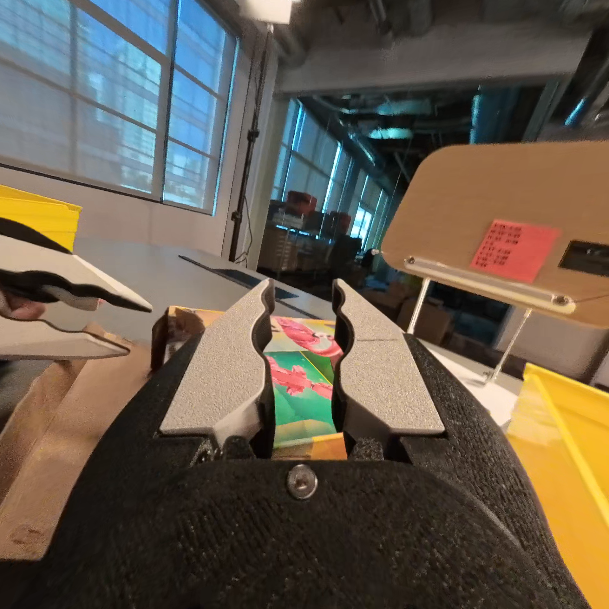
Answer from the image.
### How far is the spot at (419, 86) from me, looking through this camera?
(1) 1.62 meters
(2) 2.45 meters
(2) 2.45 meters

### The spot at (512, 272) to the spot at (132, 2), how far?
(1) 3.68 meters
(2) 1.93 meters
(1) 3.68 meters

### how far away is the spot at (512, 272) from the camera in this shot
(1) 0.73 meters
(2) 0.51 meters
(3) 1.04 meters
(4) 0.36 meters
(4) 0.36 meters

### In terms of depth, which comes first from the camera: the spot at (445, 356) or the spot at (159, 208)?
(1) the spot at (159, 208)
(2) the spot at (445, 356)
(2) the spot at (445, 356)

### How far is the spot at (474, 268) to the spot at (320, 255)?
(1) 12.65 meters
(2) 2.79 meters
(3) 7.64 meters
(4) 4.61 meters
(4) 4.61 meters

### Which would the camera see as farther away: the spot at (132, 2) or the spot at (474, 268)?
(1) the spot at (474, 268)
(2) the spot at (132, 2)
(2) the spot at (132, 2)

